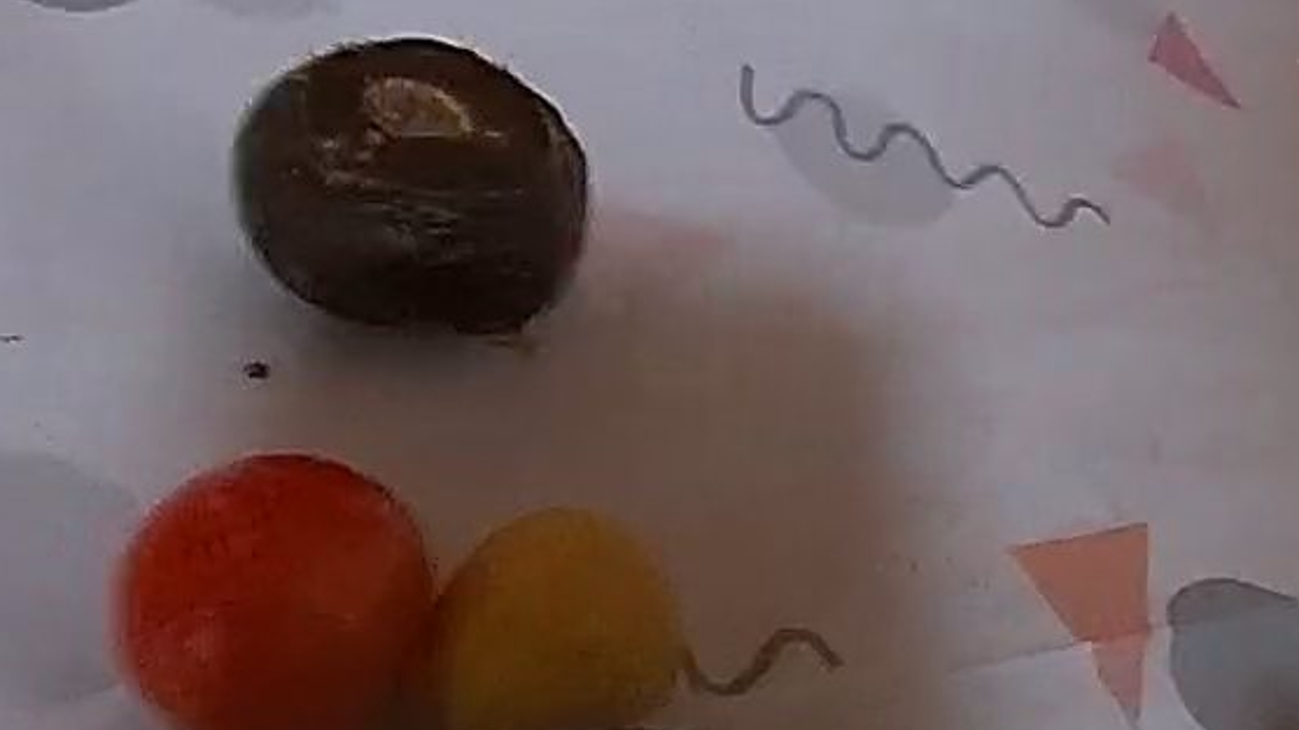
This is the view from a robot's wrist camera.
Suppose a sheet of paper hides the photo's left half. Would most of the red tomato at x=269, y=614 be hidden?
yes

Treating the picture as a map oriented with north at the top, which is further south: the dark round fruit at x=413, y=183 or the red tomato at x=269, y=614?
the red tomato

